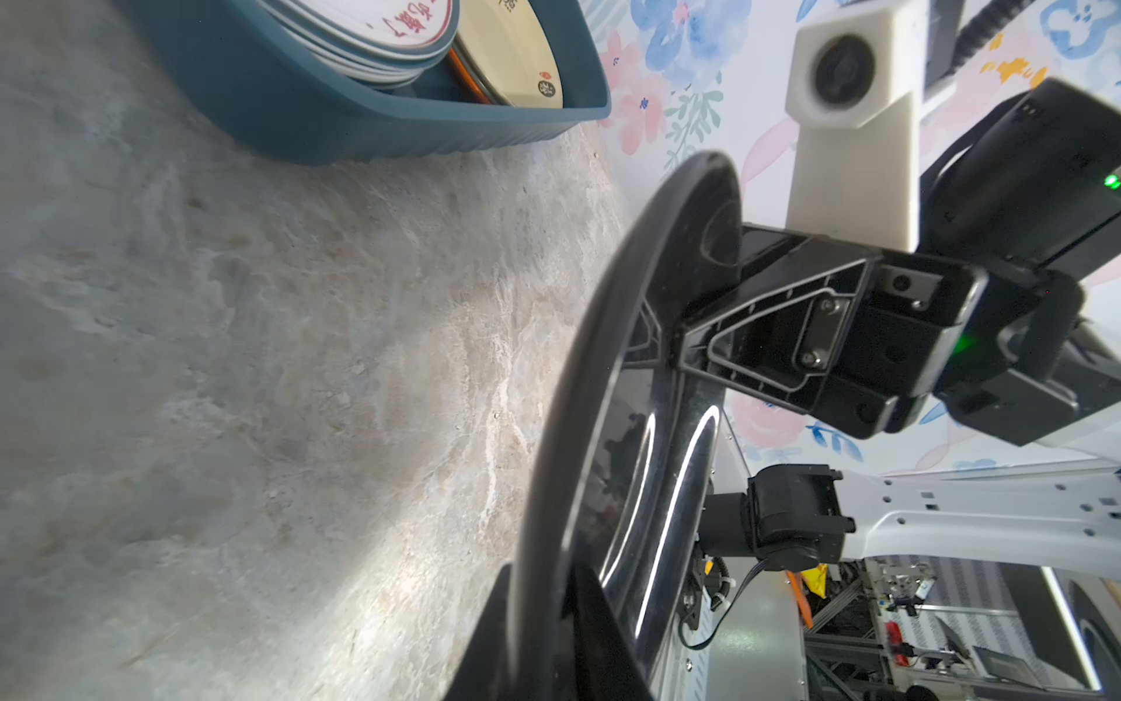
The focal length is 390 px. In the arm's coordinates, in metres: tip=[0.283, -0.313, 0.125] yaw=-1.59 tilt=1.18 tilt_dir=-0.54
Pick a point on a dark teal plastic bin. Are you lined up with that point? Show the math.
Dark teal plastic bin: pixel (282, 103)
Going straight down, the gripper lands at: (337, 575)
Error right in the image: about -0.078 m
Error up in the image: about 0.139 m
Image right, in the arm's axes = (cos(yaw), sin(yaw)) = (cos(-1.59), sin(-1.59)) = (-0.019, -1.000)
Image up, in the arm's axes = (-sin(yaw), cos(yaw)) = (1.000, -0.019)
Move = error right * image right + error up * image up = -0.078 * (-0.019, -1.000) + 0.139 * (1.000, -0.019) = (0.140, 0.075) m
Goal = tip + move = (0.283, -0.313) + (0.140, 0.075) = (0.423, -0.238) m
Distance to move = sqrt(0.140^2 + 0.075^2) = 0.159 m
Lined up (within 0.02 m)? 0.159 >= 0.02, so no
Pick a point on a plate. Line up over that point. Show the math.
Plate: pixel (500, 35)
Going straight down, the gripper lands at: (337, 575)
Error right in the image: about 0.032 m
Error up in the image: about 0.388 m
Image right, in the arm's axes = (cos(yaw), sin(yaw)) = (cos(-1.59), sin(-1.59)) = (-0.019, -1.000)
Image up, in the arm's axes = (-sin(yaw), cos(yaw)) = (1.000, -0.019)
Move = error right * image right + error up * image up = 0.032 * (-0.019, -1.000) + 0.388 * (1.000, -0.019) = (0.387, -0.039) m
Goal = tip + move = (0.283, -0.313) + (0.387, -0.039) = (0.670, -0.352) m
Distance to move = sqrt(0.387^2 + (-0.039)^2) = 0.389 m
Lined up already (within 0.02 m)? 0.389 >= 0.02, so no
